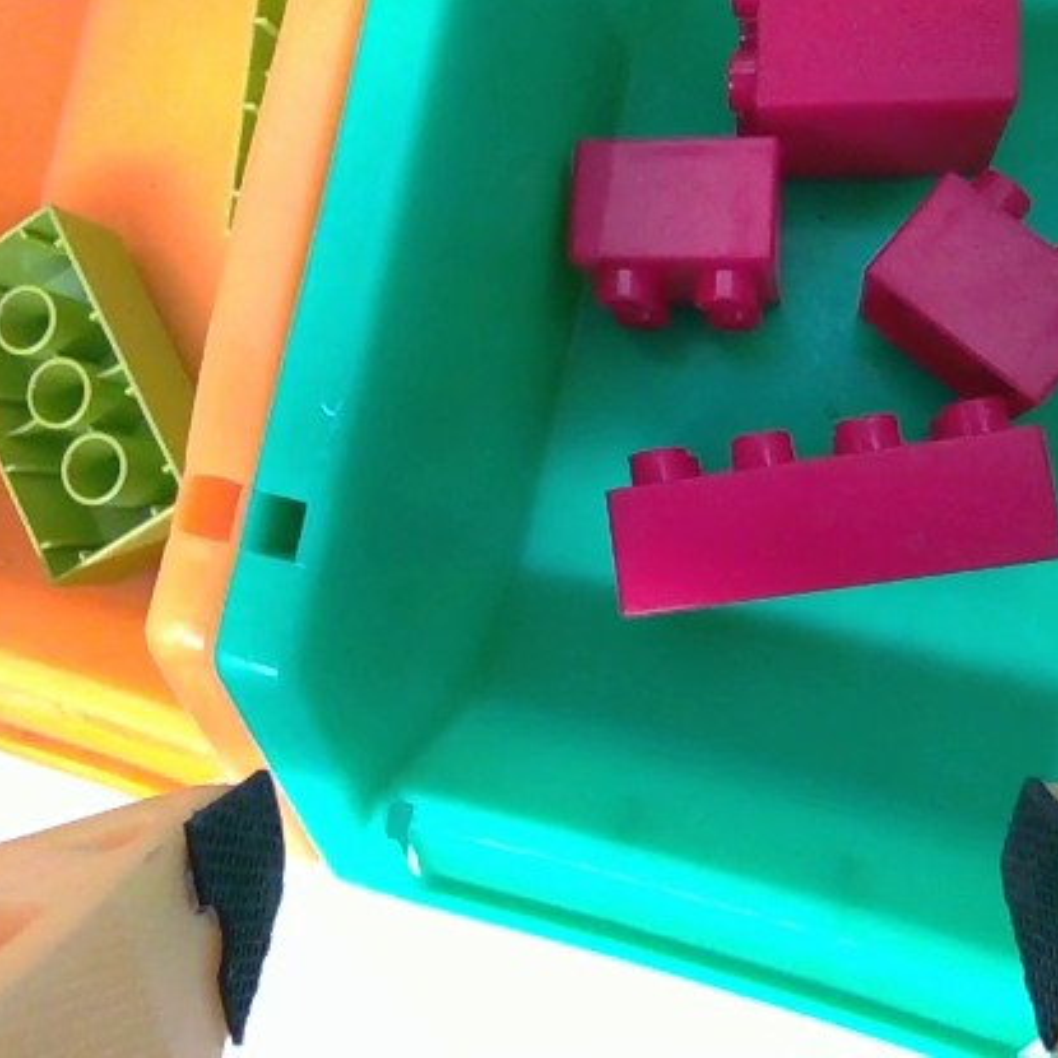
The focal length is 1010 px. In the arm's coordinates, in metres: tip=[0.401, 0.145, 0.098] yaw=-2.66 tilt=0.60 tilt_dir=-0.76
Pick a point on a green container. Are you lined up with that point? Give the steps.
Green container: at (455, 345)
Where the gripper would land if lowered vertically: (738, 714)
Gap right in the picture ≈ -0.031 m
Gap up in the picture ≈ 0.055 m
Picture right, in the arm's axes = (cos(yaw), sin(yaw)) = (cos(-2.66), sin(-2.66)) = (-0.886, -0.463)
Picture up, in the arm's axes = (-sin(yaw), cos(yaw)) = (0.463, -0.886)
Move = gap right * picture right + gap up * picture up = -0.031 * (-0.886, -0.463) + 0.055 * (0.463, -0.886) = (0.053, -0.034) m
Goal = tip + move = (0.401, 0.145) + (0.053, -0.034) = (0.454, 0.111) m
Length of the move = sqrt(0.053^2 + (-0.034)^2) = 0.063 m
Lined up (within 0.02 m)? 0.063 >= 0.02, so no
